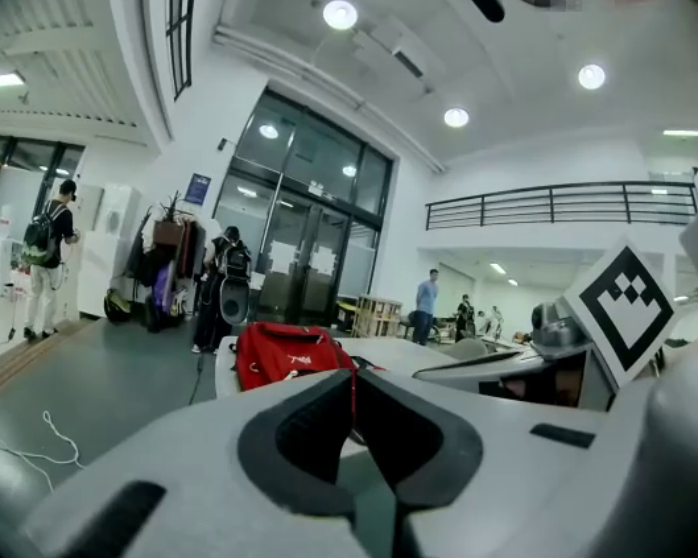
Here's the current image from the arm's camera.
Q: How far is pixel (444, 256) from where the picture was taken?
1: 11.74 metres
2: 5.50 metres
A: 2: 5.50 metres
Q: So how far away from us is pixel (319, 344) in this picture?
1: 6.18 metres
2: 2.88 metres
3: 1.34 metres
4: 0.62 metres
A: 4: 0.62 metres
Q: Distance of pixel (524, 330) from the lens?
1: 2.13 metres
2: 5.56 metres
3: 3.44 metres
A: 2: 5.56 metres
